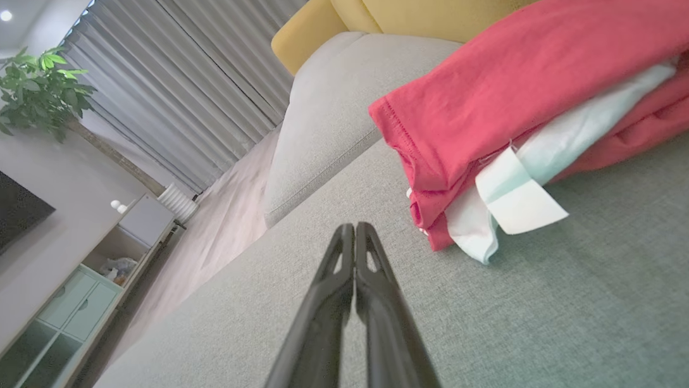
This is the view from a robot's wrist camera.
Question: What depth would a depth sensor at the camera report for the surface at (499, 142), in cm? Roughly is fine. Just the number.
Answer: 17

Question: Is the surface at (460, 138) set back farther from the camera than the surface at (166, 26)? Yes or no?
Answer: No.

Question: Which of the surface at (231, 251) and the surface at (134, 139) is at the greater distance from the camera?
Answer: surface at (134, 139)

